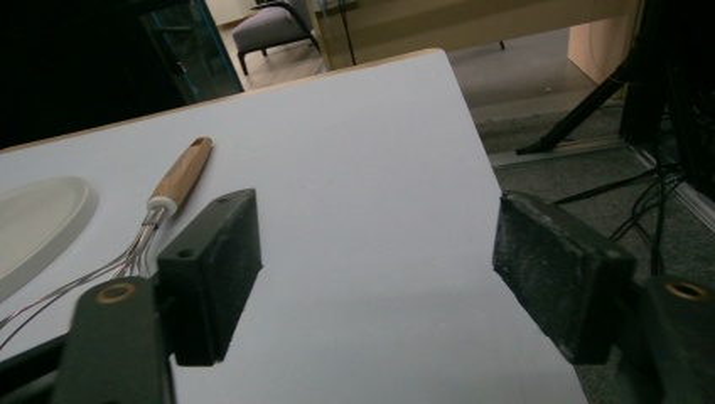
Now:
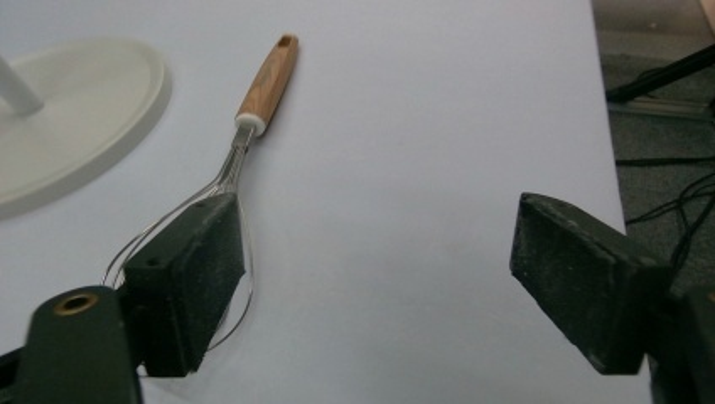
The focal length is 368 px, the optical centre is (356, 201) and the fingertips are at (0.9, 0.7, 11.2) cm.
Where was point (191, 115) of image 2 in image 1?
[112, 219]
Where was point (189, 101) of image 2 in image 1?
[112, 210]
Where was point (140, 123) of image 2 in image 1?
[60, 236]
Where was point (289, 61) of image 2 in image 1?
[201, 155]
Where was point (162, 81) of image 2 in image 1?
[85, 198]
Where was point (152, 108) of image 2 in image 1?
[74, 219]
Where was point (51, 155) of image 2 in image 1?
out of view
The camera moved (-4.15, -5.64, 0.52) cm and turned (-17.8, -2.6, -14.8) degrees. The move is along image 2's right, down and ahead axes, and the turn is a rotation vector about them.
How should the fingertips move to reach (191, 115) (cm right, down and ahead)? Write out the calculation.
Same point in image 1: (112, 219)
Lens distortion: small
With the camera's turn undone = (112, 219) rotated by (17.8, 2.6, 14.8) degrees = (140, 41)
Shift in y = 41 − 115 = -74 px
Pixels from centre = 41 − 201 = -160 px
Depth = (focal length × move down − pixels from centre × move ahead) / shift = (368 × (-5.64) − (-160) × 0.52) / (-74) = (-2075.52 − (-83.2)) / (-74) = -1992.32 / (-74) = 26.9 cm
Right of the camera = (x − centre x) × depth / focal length = (191 − 356) × 26.9 / 368 = -12.1 cm
Down from the camera = (y − centre y) × depth / focal length = (115 − 201) × 26.9 / 368 = -6.3 cm
Offset = (right, down, depth) − fingertips = (-12.1, -6.3, 26.9) − (0.9, 0.7, 11.2) = (-13.0, -7.0, 15.7) cm
Would the fingertips close on that exact spot? no
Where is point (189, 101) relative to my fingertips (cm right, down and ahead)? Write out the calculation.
Same point in image 1: (112, 210)
Lens distortion: small
With the camera's turn undone = (112, 210) rotated by (17.8, 2.6, 14.8) degrees = (141, 31)
Shift in y = 31 − 101 = -70 px
Pixels from centre = 31 − 201 = -170 px
Depth = (focal length × move down − pixels from centre × move ahead) / shift = (368 × (-5.64) − (-170) × 0.52) / (-70) = (-2075.52 − (-88.4)) / (-70) = -1987.12 / (-70) = 28.4 cm
Right of the camera = (x − centre x) × depth / focal length = (189 − 356) × 28.4 / 368 = -12.9 cm
Down from the camera = (y − centre y) × depth / focal length = (101 − 201) × 28.4 / 368 = -7.7 cm
Offset = (right, down, depth) − fingertips = (-12.9, -7.7, 28.4) − (0.9, 0.7, 11.2) = (-13.8, -8.4, 17.2) cm
Would the fingertips close on that exact spot? no
